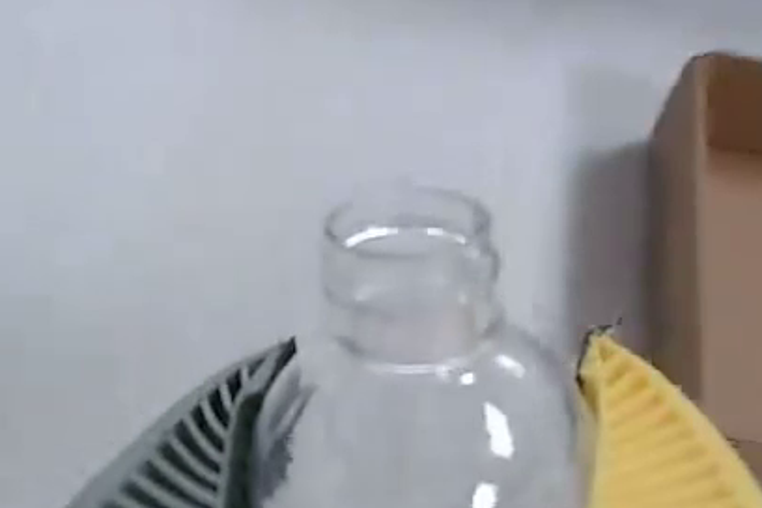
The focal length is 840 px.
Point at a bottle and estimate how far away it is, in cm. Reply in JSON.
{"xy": [426, 437], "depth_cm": 12.6}
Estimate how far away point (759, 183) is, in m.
0.358
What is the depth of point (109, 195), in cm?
33.0
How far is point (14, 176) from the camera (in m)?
0.330
